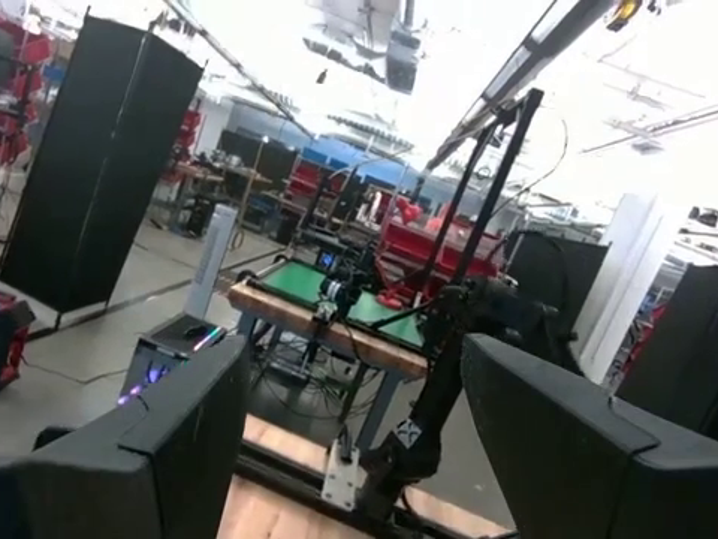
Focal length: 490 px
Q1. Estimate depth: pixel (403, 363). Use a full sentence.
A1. The depth of pixel (403, 363) is 68.1 inches.

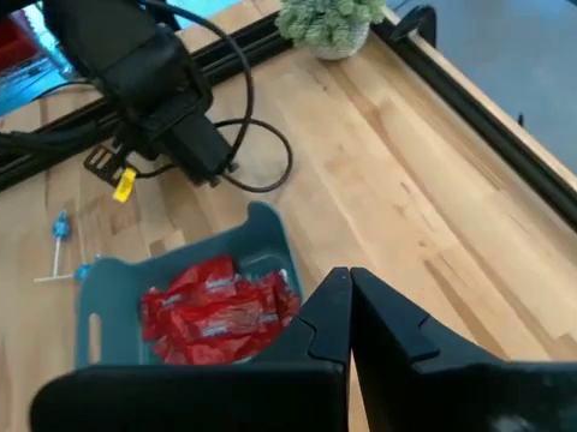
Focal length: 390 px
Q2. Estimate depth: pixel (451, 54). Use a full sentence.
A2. The depth of pixel (451, 54) is 66.5 inches.

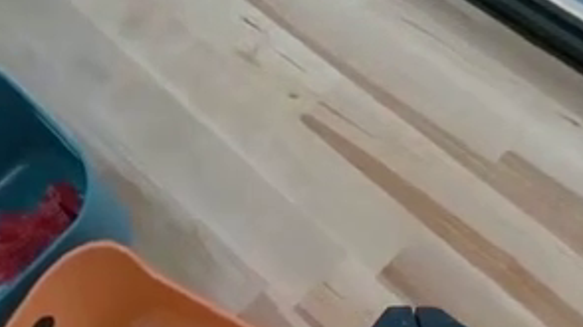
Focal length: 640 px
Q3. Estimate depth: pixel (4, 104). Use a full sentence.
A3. The depth of pixel (4, 104) is 16.7 inches.

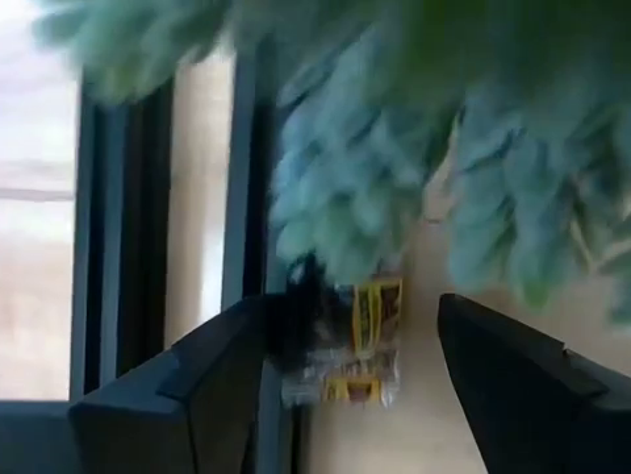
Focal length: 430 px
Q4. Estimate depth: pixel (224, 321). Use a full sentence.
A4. The depth of pixel (224, 321) is 3.4 inches.

